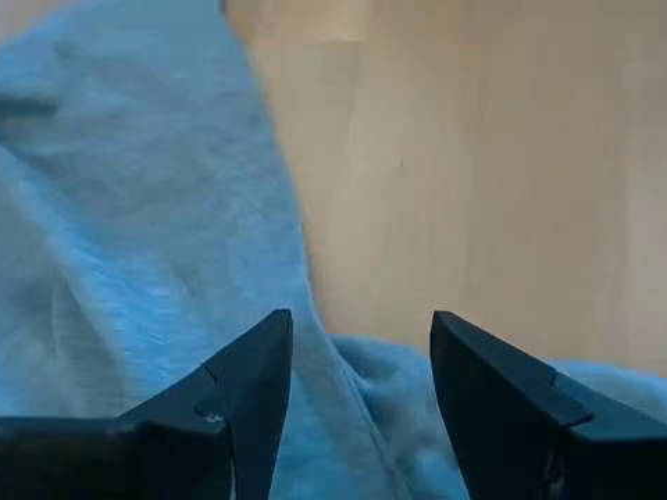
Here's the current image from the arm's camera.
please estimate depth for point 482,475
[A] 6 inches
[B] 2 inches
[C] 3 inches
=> C
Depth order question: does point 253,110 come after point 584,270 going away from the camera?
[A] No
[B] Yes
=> B
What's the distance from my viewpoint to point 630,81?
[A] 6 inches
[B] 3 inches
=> A
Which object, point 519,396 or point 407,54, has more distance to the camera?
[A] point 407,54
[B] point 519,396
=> A
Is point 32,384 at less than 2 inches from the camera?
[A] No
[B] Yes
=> A
